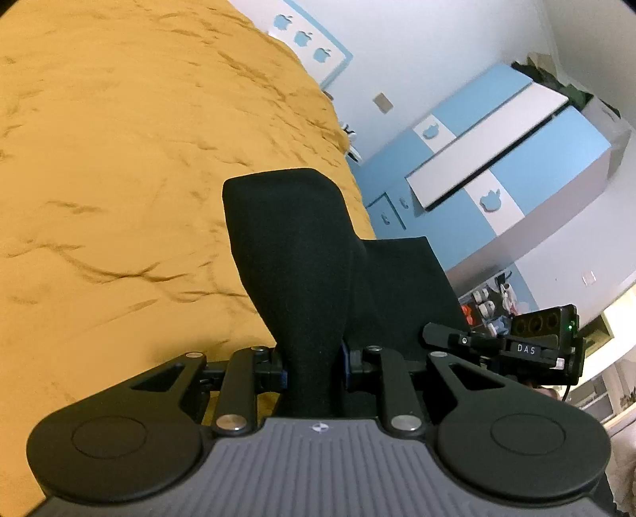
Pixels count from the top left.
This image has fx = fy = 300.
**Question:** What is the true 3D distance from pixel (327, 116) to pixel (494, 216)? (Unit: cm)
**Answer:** Approximately 115.0 cm.

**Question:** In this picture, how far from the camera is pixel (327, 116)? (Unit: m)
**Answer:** Looks like 1.396 m.

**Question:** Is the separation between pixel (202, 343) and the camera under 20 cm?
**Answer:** no

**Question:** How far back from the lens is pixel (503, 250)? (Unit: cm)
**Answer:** 175.1 cm, roughly.

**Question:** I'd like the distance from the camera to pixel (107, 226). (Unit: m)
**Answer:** I'd estimate 0.261 m.

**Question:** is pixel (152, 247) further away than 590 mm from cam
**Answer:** no

